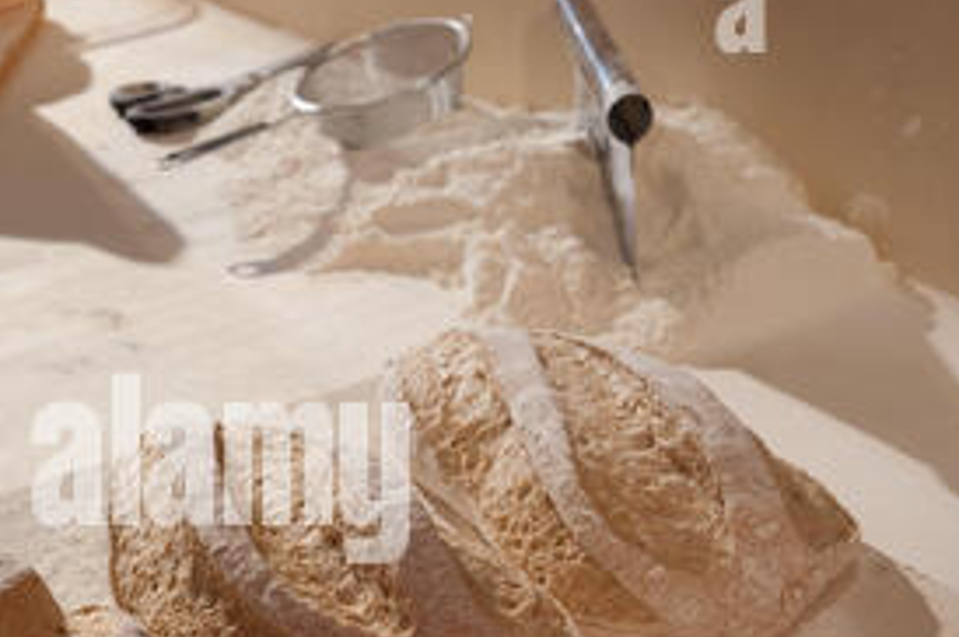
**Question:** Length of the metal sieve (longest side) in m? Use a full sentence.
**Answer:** Taking its longest dimension, the metal sieve measures about 0.19 metres.

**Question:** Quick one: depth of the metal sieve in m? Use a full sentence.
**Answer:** As far as I can tell, the metal sieve is 1.74 metres from the camera.

